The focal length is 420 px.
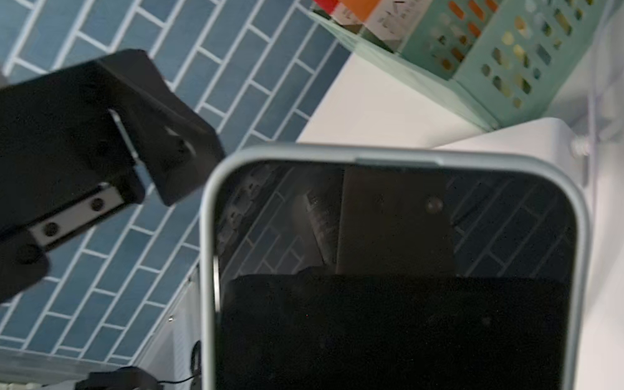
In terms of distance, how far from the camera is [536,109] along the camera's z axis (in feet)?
0.985

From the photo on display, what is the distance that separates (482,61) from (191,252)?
588mm

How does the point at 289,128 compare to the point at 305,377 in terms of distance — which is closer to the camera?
the point at 305,377

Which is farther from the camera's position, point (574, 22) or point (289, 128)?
point (289, 128)

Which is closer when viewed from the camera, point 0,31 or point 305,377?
point 305,377

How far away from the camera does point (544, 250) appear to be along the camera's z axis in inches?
2.73

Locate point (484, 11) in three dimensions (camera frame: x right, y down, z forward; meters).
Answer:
(0.150, -0.149, 0.342)

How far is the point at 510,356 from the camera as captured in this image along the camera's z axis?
7.2 cm

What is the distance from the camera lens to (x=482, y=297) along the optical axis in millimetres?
72

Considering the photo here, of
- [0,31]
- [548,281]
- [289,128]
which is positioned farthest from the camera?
[289,128]

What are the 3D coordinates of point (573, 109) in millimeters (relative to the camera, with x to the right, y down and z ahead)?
(189, -58, 278)

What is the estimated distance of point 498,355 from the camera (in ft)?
0.239

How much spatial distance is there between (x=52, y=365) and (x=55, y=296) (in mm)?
127

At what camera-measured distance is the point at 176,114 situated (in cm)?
16.8

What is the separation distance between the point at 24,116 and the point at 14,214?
35 mm

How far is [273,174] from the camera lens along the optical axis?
0.244 ft

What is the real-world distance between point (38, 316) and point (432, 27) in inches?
27.71

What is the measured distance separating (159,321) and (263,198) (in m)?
0.780

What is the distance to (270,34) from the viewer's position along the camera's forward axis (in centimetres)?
61.1

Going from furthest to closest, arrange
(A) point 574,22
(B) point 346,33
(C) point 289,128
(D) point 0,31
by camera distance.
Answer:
(C) point 289,128 > (D) point 0,31 > (B) point 346,33 > (A) point 574,22

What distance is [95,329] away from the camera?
0.754 meters

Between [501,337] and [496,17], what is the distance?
0.247 metres

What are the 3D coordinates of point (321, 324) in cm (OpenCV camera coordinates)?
(0.2, 2.2, 7.8)
